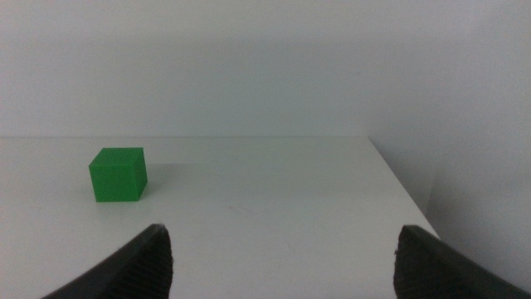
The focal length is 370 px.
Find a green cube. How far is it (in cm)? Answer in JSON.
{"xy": [117, 167], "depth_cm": 44.7}
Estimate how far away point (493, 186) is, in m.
0.542
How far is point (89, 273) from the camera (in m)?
0.085
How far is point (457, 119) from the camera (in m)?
0.628
